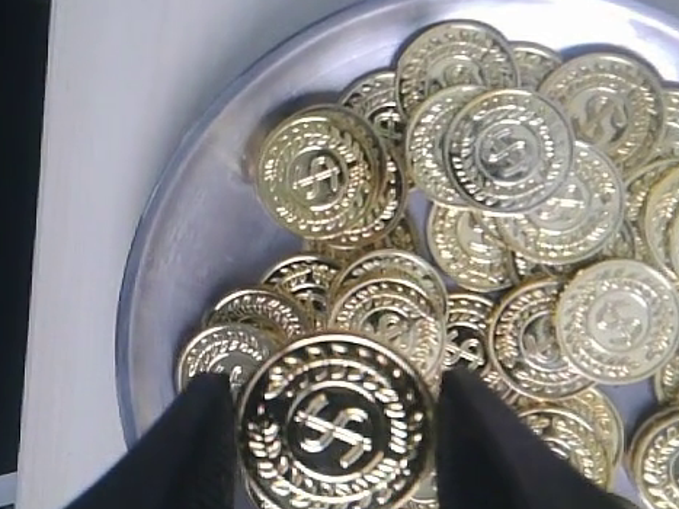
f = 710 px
Please determine how far apart the silver plate at (173, 271) and the spot at pixel (599, 153) are.
=> Approx. 0.123 meters
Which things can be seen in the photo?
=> gold-coloured coins, round silver plate, dark gripper fingers, pale surface
How far does the camera sit from the silver plate at (173, 271)?
=> Approx. 0.209 meters
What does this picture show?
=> A pile of shiny gold-coloured coins stamped with a dollar-like symbol lies on a round silver plate on a pale surface, with a dark gripper at the bottom edge holding one of the coins.
